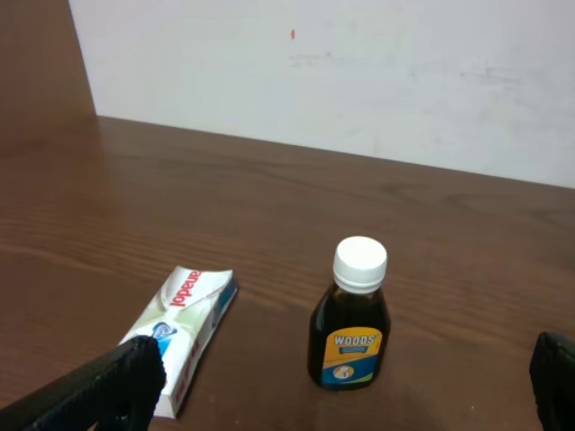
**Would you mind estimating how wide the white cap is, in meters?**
Just about 0.028 metres.

